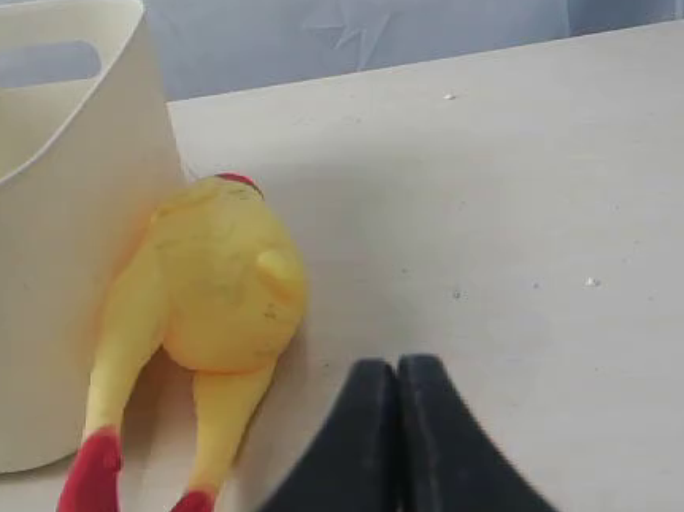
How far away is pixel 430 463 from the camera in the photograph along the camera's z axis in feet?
0.286

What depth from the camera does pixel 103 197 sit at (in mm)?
356

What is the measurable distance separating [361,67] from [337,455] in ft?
2.437

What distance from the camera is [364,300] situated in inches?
17.06

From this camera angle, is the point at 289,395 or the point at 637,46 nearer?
the point at 289,395

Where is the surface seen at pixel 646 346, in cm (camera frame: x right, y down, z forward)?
(14.5, 4.3, 36.9)

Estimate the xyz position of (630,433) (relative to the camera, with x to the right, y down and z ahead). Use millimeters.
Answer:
(123, 75, 332)

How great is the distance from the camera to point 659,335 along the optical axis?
14.74 inches

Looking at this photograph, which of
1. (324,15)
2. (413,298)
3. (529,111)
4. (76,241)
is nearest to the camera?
(76,241)

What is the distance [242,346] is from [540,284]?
0.164 meters

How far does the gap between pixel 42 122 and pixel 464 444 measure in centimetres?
49.4

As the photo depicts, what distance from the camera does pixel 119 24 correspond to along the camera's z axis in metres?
0.466

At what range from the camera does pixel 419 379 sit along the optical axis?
0.357 ft

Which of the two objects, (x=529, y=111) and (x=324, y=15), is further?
(x=324, y=15)

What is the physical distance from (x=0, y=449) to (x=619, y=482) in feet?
0.892

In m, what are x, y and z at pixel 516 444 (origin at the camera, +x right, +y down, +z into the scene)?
(0.075, 0.081, 0.339)

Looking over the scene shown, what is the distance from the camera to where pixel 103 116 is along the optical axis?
0.357 meters

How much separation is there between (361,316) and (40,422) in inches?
6.31

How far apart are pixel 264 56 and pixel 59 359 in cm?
51.1

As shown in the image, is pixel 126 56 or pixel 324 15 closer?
pixel 126 56

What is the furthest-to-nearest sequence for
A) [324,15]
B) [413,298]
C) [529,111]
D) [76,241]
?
[324,15]
[529,111]
[413,298]
[76,241]

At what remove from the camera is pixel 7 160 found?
53.7 cm

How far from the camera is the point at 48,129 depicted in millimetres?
525
